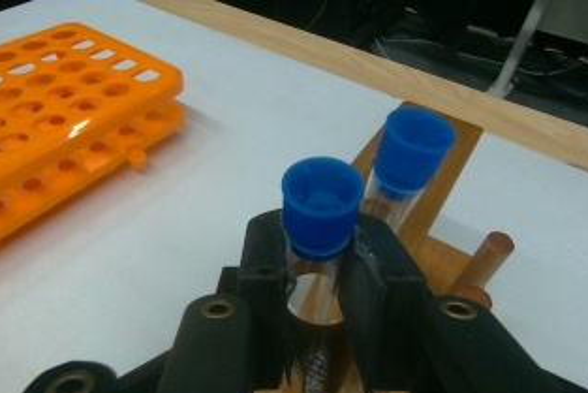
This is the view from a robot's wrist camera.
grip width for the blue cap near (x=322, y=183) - 1.3 cm
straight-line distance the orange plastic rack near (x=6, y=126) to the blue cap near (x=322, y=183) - 21.4 cm
